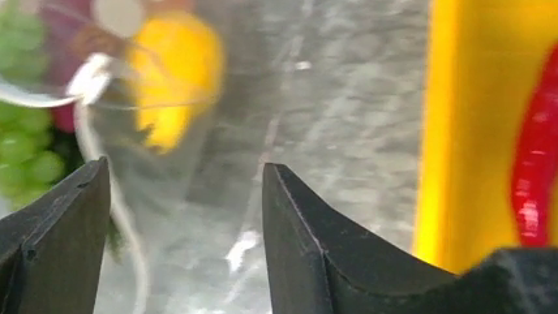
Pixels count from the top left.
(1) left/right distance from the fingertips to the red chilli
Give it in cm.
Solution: Close to 19cm to the right.
